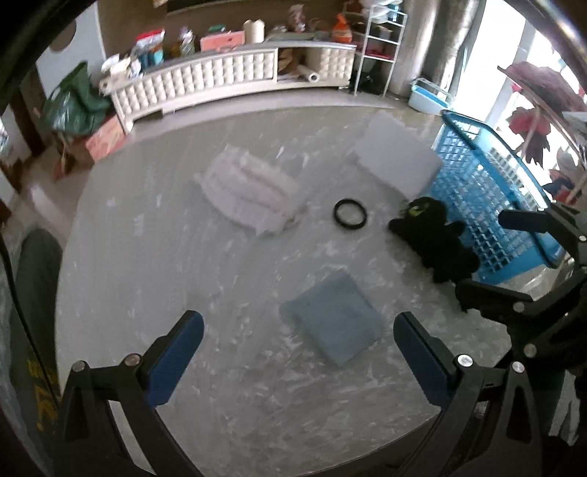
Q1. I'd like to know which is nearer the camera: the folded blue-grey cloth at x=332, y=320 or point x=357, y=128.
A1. Looks like the folded blue-grey cloth at x=332, y=320.

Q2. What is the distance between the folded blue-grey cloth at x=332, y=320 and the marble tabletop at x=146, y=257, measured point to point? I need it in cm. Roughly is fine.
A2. Just about 23cm.

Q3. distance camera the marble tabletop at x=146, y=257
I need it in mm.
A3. It's about 239mm away.

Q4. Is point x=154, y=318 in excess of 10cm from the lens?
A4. Yep.

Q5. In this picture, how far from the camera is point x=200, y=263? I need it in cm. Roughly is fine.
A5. 24cm, roughly.

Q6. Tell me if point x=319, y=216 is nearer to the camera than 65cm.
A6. Yep.

